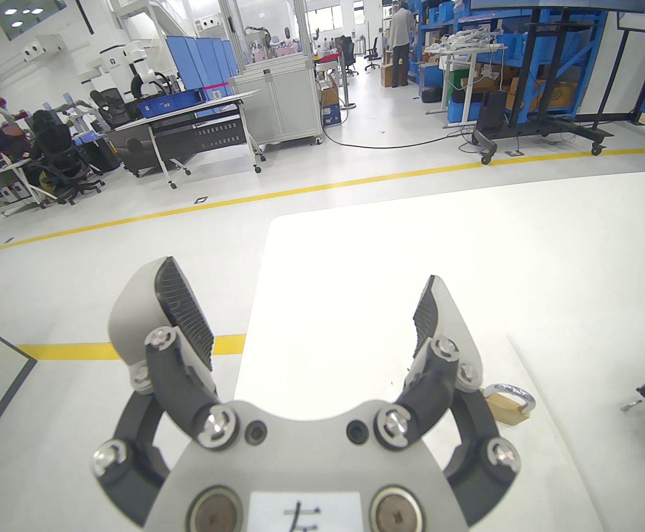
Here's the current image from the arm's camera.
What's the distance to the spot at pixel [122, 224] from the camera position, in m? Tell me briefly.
Roughly 2.37 m.
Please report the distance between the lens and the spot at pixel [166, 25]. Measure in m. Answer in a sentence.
The camera is 4.07 m from the spot at pixel [166, 25].
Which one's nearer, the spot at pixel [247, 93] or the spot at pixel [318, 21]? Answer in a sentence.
Pretty sure it's the spot at pixel [247, 93].
